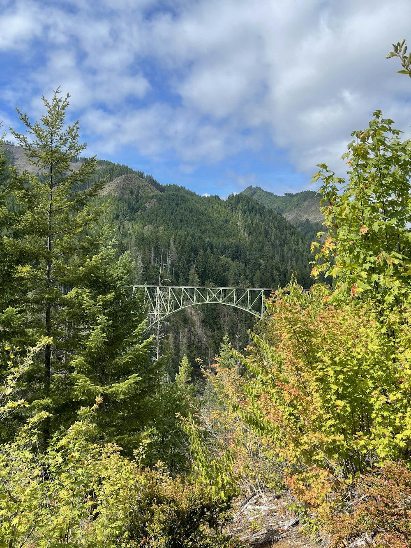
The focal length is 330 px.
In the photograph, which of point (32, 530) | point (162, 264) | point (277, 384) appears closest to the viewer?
point (32, 530)

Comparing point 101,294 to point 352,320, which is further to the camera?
point 101,294

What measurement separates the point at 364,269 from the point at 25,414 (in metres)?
8.73

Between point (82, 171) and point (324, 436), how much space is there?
926 centimetres

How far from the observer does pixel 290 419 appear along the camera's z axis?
11.9 feet

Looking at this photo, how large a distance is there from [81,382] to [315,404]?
6247 millimetres

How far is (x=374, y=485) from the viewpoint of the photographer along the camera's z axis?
9.40 feet

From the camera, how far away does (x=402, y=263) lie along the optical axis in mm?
3594

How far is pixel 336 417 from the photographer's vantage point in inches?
125

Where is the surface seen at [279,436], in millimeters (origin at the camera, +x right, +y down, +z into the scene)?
(864, 1901, 3811)

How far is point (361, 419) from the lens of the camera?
3.40 m

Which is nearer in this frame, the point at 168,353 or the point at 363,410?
the point at 363,410

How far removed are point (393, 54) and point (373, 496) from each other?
3449mm

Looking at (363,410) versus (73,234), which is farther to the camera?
(73,234)

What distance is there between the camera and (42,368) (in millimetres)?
8078

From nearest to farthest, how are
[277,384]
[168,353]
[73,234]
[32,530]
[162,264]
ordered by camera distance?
[32,530] → [277,384] → [73,234] → [168,353] → [162,264]

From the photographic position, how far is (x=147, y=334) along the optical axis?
52.7 m

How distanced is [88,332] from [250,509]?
6031 millimetres

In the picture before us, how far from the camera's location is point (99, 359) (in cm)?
942

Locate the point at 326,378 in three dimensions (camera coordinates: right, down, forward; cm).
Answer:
(125, 107, 335)

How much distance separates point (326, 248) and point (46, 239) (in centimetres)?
839

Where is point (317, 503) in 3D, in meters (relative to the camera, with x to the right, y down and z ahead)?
(1.10, 2.25, 3.19)

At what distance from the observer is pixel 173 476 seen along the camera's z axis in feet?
34.3
